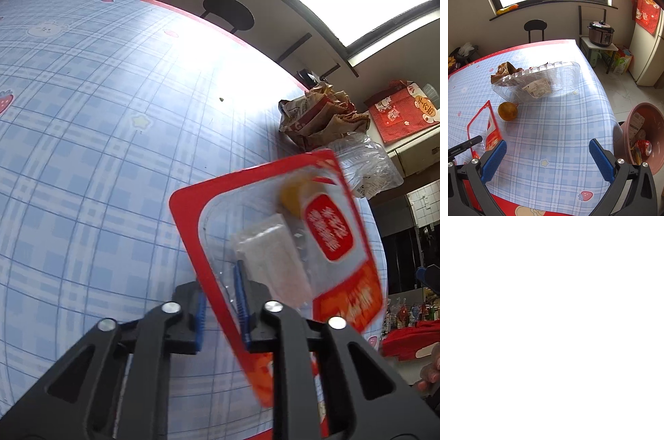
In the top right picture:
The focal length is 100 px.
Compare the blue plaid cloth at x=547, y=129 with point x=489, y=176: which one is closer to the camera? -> point x=489, y=176
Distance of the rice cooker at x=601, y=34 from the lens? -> 75.2cm
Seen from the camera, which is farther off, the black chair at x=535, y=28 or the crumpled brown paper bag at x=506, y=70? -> the black chair
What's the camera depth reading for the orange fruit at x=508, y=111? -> 22.7cm
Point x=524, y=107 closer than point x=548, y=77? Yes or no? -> no
